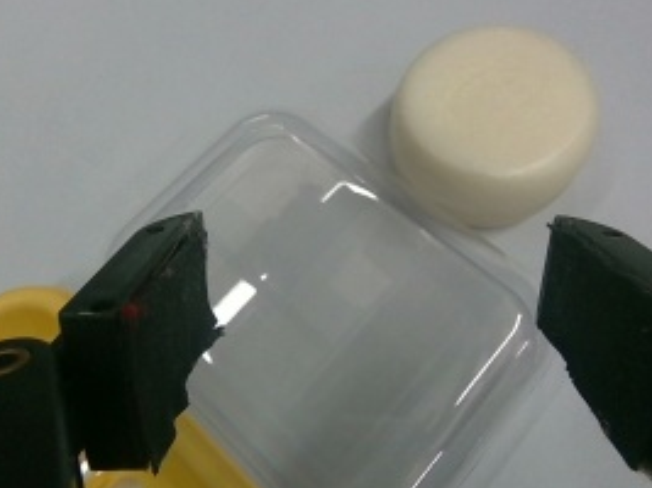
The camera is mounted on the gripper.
Operator: Suppose the picture is rotated 270 degrees counterclockwise. Is the cream soap puck then in the top or bottom half?
A. top
B. bottom
Robot: B. bottom
Operator: If the clamshell lid tows the cream soap puck behind it, which way is the pair heading in the image, left or right?
A. left
B. right
Robot: A. left
